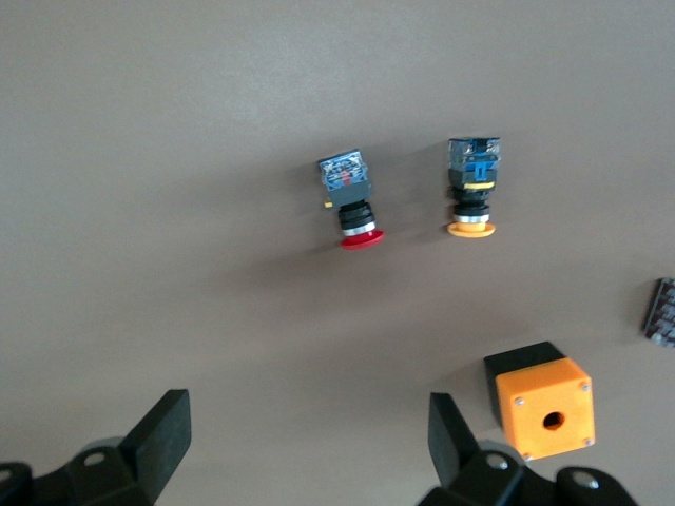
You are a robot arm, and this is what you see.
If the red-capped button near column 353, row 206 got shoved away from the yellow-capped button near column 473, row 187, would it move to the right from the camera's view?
No

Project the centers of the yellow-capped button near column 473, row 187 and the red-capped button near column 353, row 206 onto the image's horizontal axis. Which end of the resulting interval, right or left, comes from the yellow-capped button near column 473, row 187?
Right

